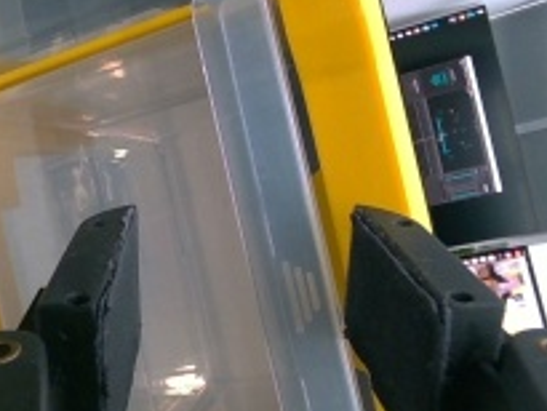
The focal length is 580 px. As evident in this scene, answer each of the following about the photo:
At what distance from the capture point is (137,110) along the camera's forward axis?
11.8 centimetres

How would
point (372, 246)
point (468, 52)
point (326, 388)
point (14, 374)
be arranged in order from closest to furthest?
point (14, 374)
point (372, 246)
point (326, 388)
point (468, 52)

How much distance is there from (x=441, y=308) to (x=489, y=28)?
5.343 feet

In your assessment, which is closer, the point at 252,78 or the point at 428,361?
the point at 428,361

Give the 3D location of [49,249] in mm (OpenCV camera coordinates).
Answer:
(-54, 11, 135)

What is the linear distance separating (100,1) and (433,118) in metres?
1.524

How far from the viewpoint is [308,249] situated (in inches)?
4.34

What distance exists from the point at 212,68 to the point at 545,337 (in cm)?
7.2

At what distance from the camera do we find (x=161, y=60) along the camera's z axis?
12.8 centimetres

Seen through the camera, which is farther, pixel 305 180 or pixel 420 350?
pixel 305 180

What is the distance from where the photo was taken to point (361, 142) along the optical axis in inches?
4.48

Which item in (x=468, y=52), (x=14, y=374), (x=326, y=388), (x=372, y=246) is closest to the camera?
(x=14, y=374)

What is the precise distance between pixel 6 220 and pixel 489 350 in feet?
0.362

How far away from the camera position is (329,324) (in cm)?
10.2

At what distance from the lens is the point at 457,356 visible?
7.3 cm

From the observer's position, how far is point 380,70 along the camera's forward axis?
113 millimetres

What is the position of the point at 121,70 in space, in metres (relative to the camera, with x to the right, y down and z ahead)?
(-0.035, -0.031, 0.129)

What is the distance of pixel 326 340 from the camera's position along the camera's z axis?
103 millimetres

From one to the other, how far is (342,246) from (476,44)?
157.6cm

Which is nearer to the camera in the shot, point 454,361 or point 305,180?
point 454,361

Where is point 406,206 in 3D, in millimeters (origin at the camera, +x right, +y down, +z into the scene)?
(25, 0, 114)

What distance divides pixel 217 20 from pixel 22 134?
0.058 meters

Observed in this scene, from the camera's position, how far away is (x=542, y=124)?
1730 millimetres
